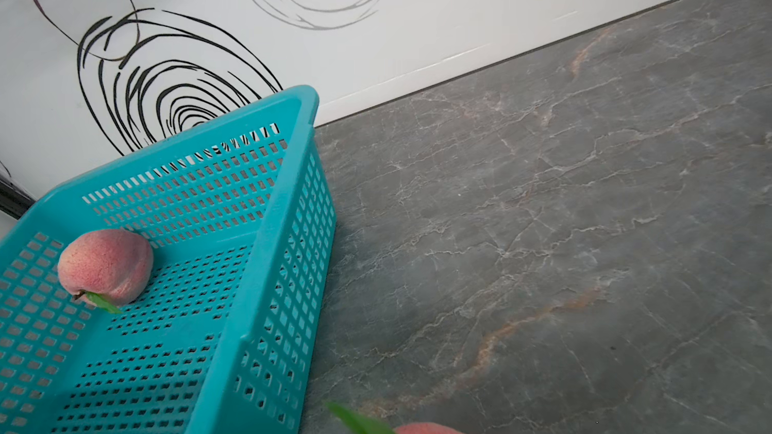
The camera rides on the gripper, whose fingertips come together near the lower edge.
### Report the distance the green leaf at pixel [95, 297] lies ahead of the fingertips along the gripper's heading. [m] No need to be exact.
Roughly 0.21 m

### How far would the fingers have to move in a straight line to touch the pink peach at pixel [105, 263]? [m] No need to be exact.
Roughly 0.37 m

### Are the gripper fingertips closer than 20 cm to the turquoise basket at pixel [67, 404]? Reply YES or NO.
NO

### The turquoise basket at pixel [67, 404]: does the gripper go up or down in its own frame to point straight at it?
Down

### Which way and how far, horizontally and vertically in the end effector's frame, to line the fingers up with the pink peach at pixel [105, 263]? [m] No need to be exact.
Left 0.28 m, down 0.08 m

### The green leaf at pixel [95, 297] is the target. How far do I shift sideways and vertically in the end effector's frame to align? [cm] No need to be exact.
Left 29 cm, down 11 cm

